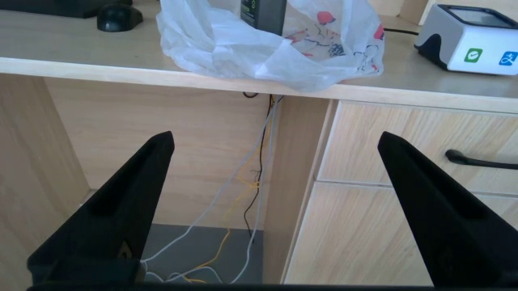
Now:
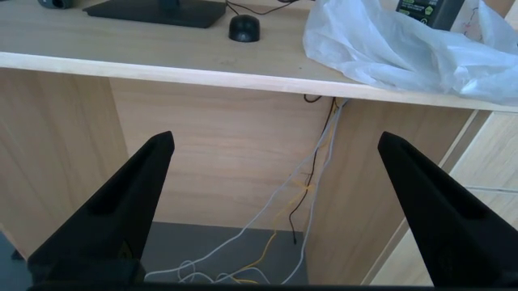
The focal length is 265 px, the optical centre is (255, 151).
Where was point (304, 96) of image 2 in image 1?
[243, 93]
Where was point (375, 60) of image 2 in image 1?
[198, 46]
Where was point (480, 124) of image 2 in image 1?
[333, 113]
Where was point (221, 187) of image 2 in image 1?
[172, 184]
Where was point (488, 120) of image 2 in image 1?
[338, 109]
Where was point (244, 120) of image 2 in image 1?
[183, 117]
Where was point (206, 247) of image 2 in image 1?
[161, 245]
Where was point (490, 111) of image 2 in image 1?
[338, 100]
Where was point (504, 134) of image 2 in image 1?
[363, 125]
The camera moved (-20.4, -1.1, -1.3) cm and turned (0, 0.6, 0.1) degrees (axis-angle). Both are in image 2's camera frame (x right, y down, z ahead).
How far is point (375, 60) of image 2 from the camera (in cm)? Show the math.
Same point in image 1: (198, 46)
Lens distortion: small
With the camera's turn undone = (198, 46) rotated by (0, -0.6, -0.1) degrees = (195, 46)
Disparity in x = 195 - 375 = -180 px
Pixels from centre = 195 - 255 = -60 px
Depth = (focal length × move right - pixels from centre × move ahead) / disparity = (265 × (-20.4) - (-60) × (-1.3)) / (-180) = (-5406 - 78) / (-180) = -5484 / (-180) = 30.5 cm
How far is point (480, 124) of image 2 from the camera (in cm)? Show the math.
Same point in image 1: (333, 113)
Lens distortion: too large to triangulate
Depth by eye ≈ 34.6 cm
